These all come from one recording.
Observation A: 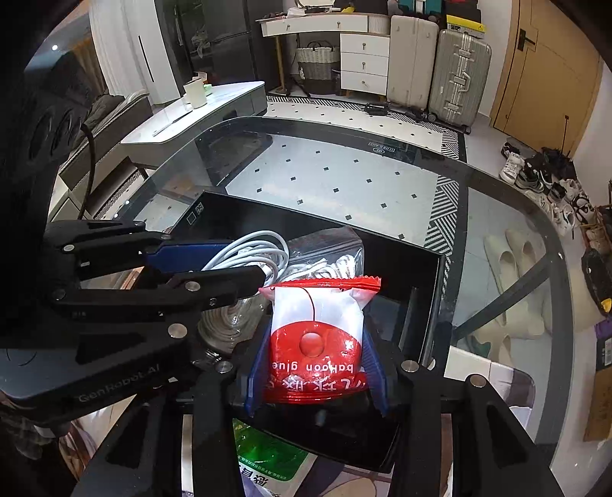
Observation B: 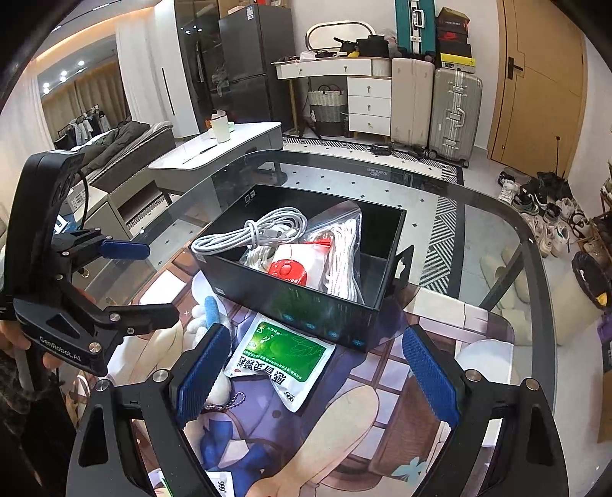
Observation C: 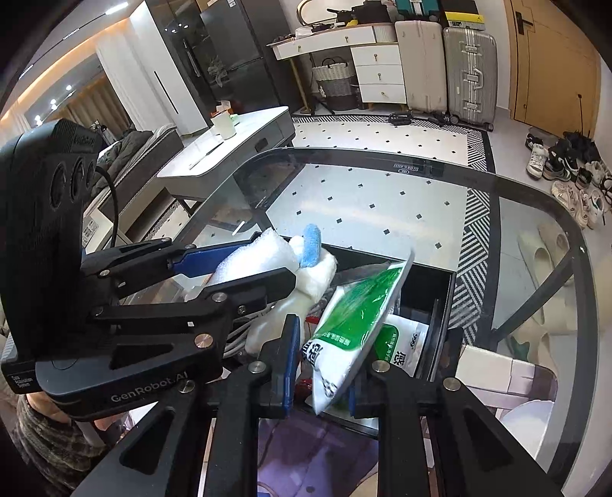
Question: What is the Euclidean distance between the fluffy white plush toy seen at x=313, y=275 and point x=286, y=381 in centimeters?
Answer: 8.2 cm

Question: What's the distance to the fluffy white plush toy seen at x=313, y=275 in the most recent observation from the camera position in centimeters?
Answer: 15.0 cm

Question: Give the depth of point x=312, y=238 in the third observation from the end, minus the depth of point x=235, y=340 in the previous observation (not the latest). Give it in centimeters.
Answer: -5.7 cm

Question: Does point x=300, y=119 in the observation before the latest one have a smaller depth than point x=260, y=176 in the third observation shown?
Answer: no

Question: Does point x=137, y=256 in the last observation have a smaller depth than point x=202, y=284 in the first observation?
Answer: no

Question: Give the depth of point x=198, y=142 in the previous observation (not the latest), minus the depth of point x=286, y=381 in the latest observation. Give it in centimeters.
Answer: 99.8 cm

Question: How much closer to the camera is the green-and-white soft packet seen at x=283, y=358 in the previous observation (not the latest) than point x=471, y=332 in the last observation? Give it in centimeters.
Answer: 36.2 cm

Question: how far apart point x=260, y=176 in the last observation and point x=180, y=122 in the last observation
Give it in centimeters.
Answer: 319.0 cm

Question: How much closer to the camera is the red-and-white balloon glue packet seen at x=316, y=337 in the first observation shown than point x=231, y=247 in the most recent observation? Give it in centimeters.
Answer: 4.7 cm

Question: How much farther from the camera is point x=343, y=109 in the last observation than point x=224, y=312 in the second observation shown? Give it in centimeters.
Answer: 139.3 cm

